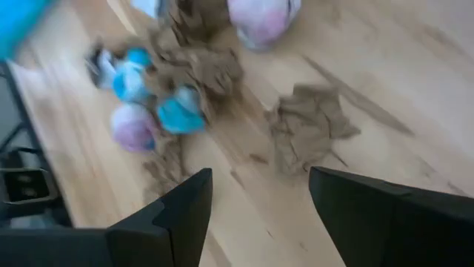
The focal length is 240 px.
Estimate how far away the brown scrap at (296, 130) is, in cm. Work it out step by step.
Real size ≈ 5.8 cm
Edges: (273, 145), (339, 103)
Size in pixels = √((339 − 273)² + (145 − 103)²) = 78 px
Distance from the camera = focal length × real size ÷ size in pixels = 240 × 5.8 ÷ 78 = 17.8 cm
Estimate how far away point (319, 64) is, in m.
0.185
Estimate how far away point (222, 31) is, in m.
0.222
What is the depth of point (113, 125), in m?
0.218
